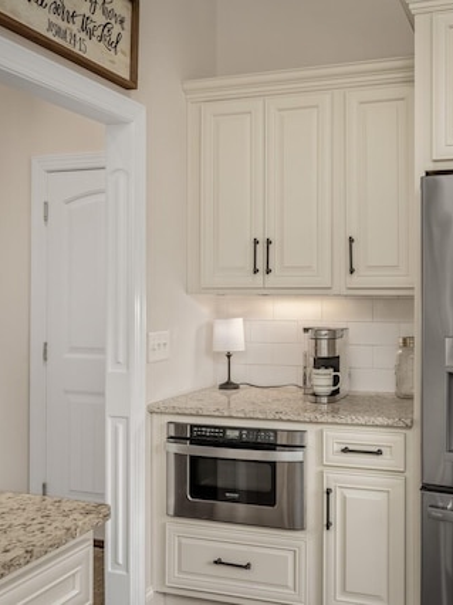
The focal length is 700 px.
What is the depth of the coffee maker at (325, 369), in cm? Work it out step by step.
Edges: (325, 326), (326, 403)
Real span ≈ 33.9 cm
Span in pixels = √((326 − 325)² + (403 − 326)²) = 77 px
Distance = focal length × real span / span in pixels = 700 × 33.9 / 77 = 308.2 cm
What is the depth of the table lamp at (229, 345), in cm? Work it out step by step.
Edges: (228, 318), (228, 389)
Real span ≈ 33.5 cm
Span in pixels = 389 − 318 = 71 px
Distance = focal length × real span / span in pixels = 700 × 33.5 / 71 = 330.3 cm
